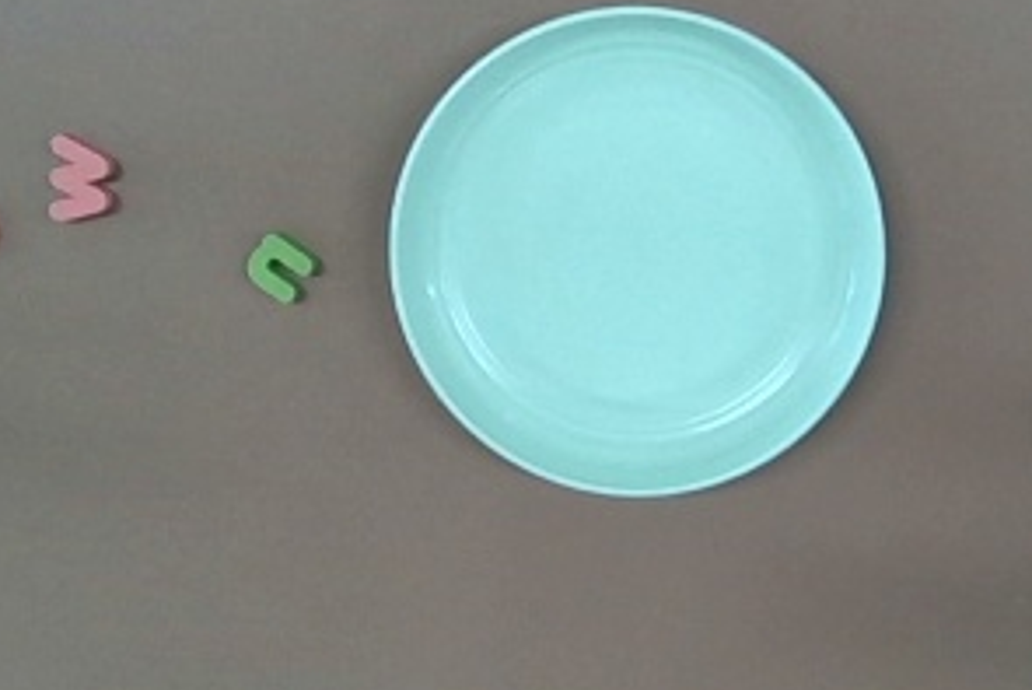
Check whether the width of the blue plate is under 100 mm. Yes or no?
No.
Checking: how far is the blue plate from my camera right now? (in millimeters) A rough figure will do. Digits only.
559
